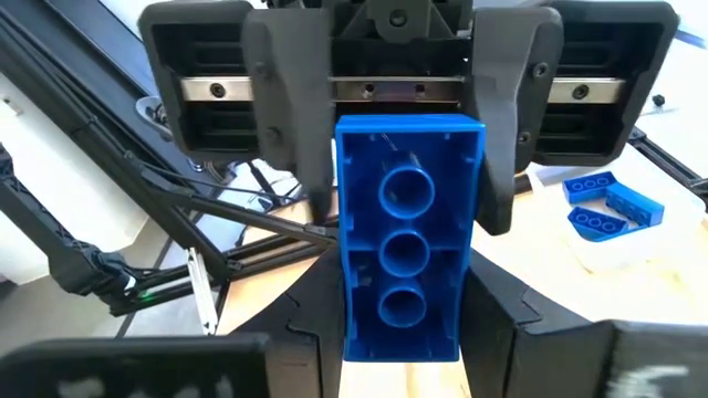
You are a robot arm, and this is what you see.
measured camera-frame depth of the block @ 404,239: 0.09 meters
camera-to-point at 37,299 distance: 2.94 meters
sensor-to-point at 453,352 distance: 0.10 meters
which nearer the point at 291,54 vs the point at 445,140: the point at 445,140
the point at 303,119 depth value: 0.12 meters
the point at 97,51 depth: 2.43 meters
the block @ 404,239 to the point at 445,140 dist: 0.03 meters
